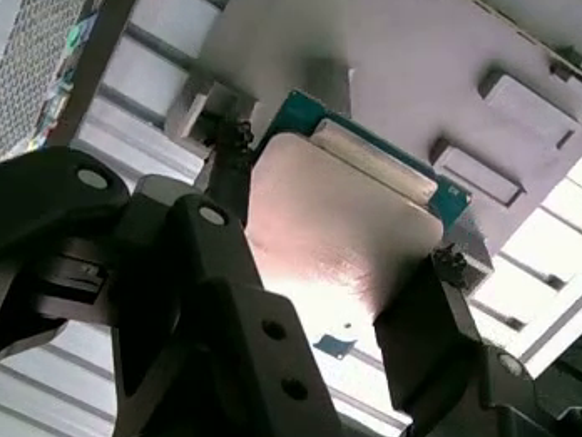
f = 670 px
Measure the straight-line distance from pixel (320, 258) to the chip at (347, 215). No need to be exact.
0.01 m
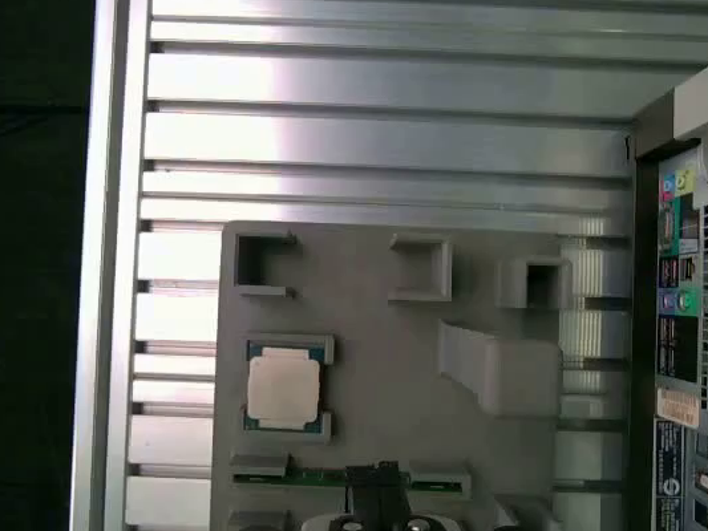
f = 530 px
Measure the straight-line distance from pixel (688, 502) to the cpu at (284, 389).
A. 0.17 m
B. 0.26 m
B.
